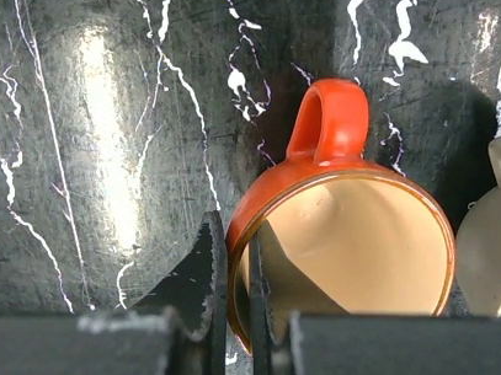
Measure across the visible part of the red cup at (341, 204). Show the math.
Physical span: about 5.2 cm
Edges: (229, 227), (421, 188)
Span in the image = sqrt((421 - 229)^2 + (227 - 188)^2) = 196 px
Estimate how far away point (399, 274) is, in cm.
14.5
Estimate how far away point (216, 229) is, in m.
0.132
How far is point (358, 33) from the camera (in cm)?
15.7
